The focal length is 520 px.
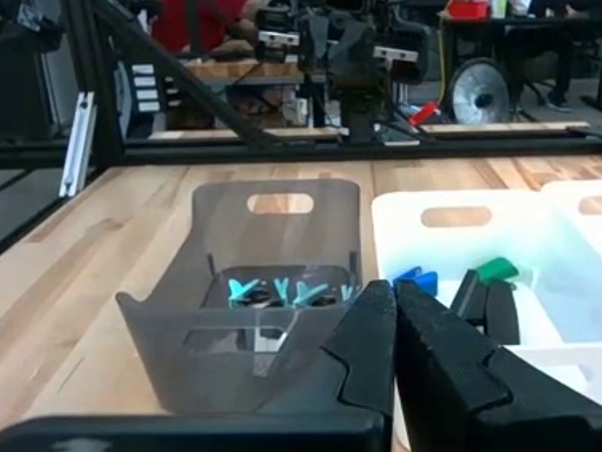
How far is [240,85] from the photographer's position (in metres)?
1.714

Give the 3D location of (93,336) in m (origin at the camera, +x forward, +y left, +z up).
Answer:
(0.402, 0.153, -0.082)

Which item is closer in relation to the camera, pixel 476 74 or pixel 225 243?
pixel 225 243

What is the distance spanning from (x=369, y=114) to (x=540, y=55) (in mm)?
3278

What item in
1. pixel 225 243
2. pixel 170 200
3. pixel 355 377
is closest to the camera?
pixel 355 377

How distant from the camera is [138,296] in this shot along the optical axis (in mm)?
450

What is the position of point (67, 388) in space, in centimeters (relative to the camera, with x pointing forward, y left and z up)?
(35.1, 15.0, -10.6)

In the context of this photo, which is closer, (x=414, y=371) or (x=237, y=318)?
(x=414, y=371)

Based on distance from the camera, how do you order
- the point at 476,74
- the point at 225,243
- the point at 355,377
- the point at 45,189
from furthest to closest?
the point at 476,74
the point at 45,189
the point at 225,243
the point at 355,377

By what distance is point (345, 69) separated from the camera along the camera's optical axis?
531 mm

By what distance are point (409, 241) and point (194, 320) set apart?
7.86 inches

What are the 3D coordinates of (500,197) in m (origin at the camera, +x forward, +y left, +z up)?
(0.402, -0.161, 0.023)

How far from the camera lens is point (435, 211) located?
41.8 cm

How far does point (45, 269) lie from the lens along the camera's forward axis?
50.5 centimetres

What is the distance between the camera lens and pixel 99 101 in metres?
0.733

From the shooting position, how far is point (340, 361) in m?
0.071

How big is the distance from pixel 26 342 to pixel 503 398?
1.359ft

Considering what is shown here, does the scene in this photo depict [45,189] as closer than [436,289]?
No

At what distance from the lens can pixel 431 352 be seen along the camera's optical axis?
0.244 ft

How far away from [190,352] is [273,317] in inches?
2.01

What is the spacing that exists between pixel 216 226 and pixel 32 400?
0.188 metres

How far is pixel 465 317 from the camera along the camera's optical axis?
1.104ft

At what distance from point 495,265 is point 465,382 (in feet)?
1.142
